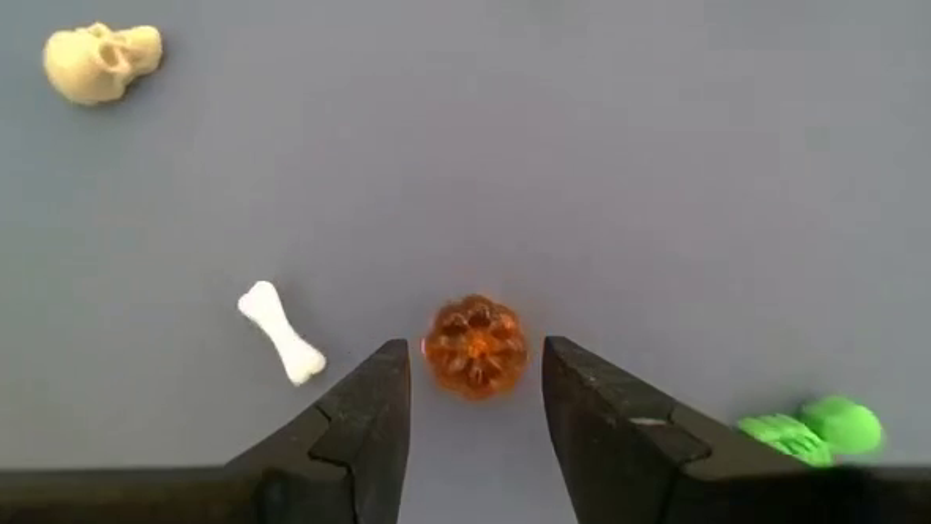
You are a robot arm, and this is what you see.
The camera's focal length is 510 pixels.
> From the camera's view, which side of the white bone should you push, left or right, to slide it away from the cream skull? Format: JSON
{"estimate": "left"}
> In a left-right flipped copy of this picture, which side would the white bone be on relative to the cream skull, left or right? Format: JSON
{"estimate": "left"}
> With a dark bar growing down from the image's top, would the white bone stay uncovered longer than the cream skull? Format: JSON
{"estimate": "yes"}
